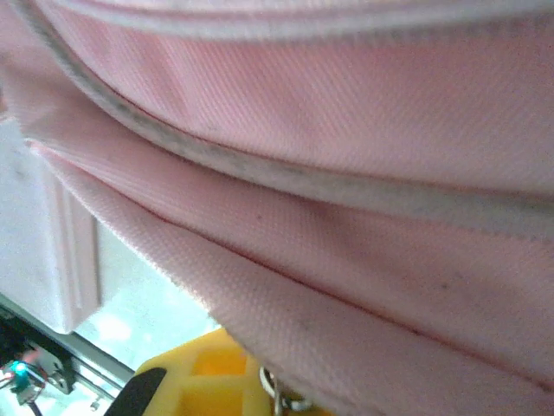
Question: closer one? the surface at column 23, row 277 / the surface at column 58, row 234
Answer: The surface at column 58, row 234

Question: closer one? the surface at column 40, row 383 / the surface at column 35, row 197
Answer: The surface at column 35, row 197

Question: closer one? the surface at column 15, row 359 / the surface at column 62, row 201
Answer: The surface at column 62, row 201

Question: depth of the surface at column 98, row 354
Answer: 0.311 metres

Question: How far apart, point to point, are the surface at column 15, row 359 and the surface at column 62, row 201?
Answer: 0.293 metres

